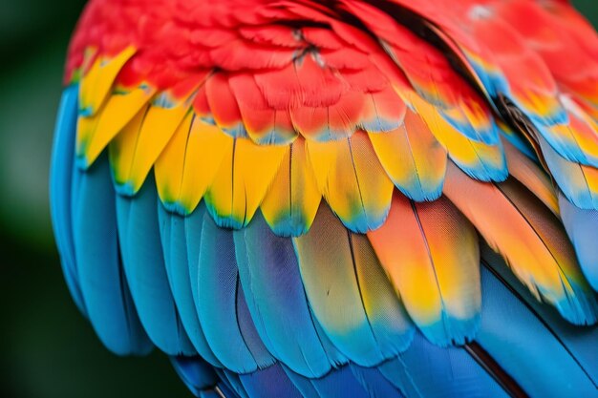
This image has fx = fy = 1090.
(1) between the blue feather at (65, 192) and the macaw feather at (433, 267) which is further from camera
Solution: blue feather
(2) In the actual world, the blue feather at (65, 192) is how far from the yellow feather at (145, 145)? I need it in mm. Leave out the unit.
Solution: 72
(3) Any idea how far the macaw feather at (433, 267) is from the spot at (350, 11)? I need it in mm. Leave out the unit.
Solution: 112
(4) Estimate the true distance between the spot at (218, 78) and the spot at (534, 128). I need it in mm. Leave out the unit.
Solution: 128
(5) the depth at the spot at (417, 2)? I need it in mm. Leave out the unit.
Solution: 447
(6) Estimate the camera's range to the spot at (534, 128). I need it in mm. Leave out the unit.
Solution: 424
